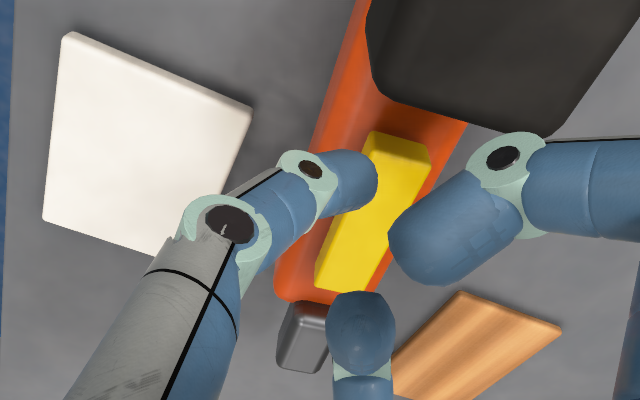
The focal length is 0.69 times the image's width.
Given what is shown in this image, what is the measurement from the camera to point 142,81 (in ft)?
0.678

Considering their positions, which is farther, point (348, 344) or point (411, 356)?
point (411, 356)

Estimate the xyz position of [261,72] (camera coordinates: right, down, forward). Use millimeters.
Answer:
(-28, -61, 214)

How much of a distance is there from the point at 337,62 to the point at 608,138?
13.3 cm

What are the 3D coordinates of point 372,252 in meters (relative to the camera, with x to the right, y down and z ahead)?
(0.023, 0.023, 0.192)

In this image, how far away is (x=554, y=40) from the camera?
10.3cm

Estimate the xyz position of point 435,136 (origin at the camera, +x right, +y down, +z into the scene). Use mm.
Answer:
(45, -25, 176)

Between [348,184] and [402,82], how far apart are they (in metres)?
0.029

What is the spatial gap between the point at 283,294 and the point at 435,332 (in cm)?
14.0

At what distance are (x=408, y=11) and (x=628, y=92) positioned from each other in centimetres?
17.0

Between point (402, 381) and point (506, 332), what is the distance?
9.5 cm

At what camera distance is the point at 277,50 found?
0.207 metres

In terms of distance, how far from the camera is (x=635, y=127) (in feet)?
0.741

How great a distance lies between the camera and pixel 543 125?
116 millimetres

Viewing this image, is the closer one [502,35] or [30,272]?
[502,35]

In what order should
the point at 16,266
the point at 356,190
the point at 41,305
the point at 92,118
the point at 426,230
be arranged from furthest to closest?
the point at 41,305
the point at 16,266
the point at 92,118
the point at 356,190
the point at 426,230

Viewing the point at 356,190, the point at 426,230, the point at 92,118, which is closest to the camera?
the point at 426,230

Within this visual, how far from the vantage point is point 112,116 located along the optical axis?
21.8 cm

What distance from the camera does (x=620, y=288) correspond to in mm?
299

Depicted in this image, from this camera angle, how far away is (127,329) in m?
0.063

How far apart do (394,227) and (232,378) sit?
0.335 m

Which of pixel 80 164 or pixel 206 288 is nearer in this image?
pixel 206 288

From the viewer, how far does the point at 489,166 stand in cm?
9.0
